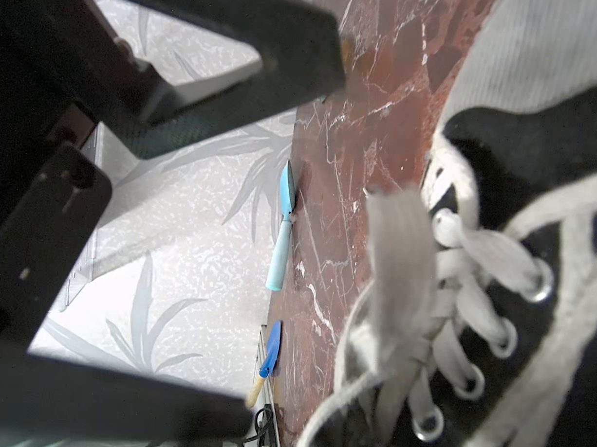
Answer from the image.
What forward distance along the tool axis separates the fingertips from the light-blue handle @ <280, 253>?
1: 95.0 centimetres
2: 149.8 centimetres
3: 60.3 centimetres
4: 38.3 centimetres
4

Up or down relative to the camera picture to get the arm pointing at the sneaker @ <589, 306>?
1: down
2: up
2

Should the end effector go left or right so it's aligned with the sneaker @ <589, 306>?
1: right
2: left
1

Left or right: where is the light-blue handle @ <280, 253> relative to the jaws?
1: right
2: left
2

